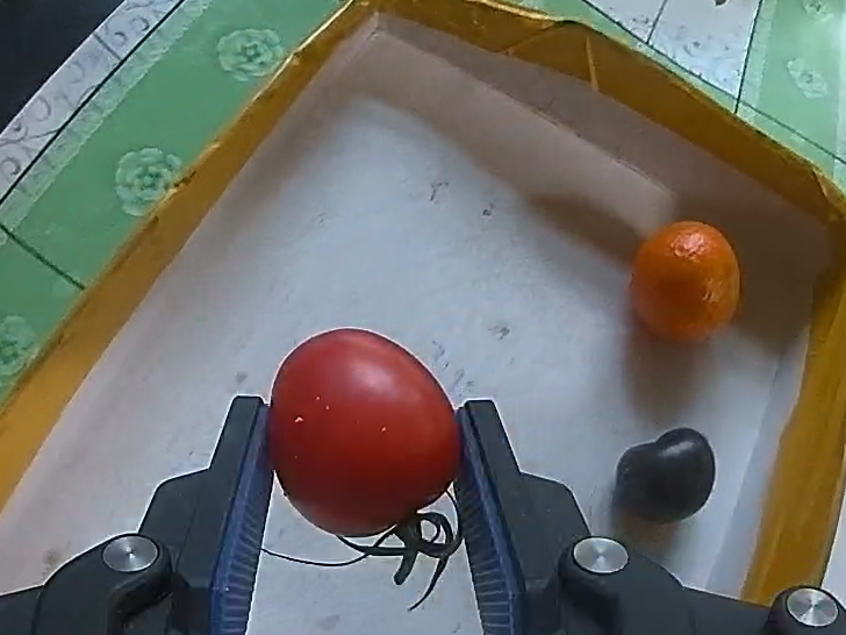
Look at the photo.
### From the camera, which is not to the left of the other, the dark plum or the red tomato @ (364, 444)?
the dark plum

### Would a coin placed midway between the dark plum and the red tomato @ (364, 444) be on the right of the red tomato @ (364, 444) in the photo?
yes

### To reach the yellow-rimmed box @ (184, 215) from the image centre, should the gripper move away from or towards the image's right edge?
away from

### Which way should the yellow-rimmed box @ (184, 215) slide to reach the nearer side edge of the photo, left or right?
left

